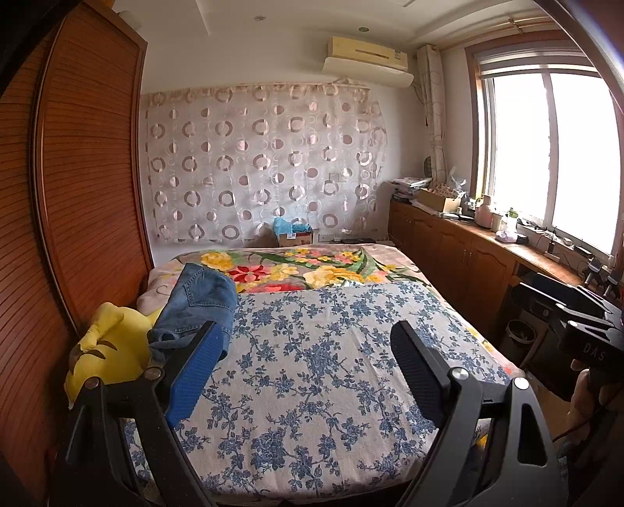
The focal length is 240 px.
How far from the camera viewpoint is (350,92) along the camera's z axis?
174.9 cm

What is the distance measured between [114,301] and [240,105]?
5.678 feet

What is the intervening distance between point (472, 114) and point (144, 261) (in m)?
2.56

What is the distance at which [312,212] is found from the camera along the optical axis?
2.16 metres

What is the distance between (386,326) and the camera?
48.0 cm

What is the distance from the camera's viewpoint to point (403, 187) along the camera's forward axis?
205.4cm

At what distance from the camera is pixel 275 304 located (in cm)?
55.0

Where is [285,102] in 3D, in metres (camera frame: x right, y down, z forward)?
(-0.180, -1.347, 1.708)

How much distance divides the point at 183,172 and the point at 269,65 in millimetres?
1196

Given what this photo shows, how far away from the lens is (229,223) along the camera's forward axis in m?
2.03

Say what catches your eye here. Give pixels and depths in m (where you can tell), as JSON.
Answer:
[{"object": "wooden wardrobe", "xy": [78, 195]}, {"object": "colourful floral blanket", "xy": [296, 269], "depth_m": 1.264}, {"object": "blue-flowered sheet", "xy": [312, 374], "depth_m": 0.363}, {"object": "yellow plush toy", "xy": [105, 351]}]

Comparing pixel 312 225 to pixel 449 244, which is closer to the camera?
pixel 449 244

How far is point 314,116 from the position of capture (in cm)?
180.2

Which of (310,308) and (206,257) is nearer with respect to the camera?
(310,308)

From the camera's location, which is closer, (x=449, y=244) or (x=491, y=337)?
(x=491, y=337)

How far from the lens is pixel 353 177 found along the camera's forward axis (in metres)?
2.07

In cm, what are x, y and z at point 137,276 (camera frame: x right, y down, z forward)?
(-82.8, 7.0, 96.6)

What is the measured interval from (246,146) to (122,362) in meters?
1.84
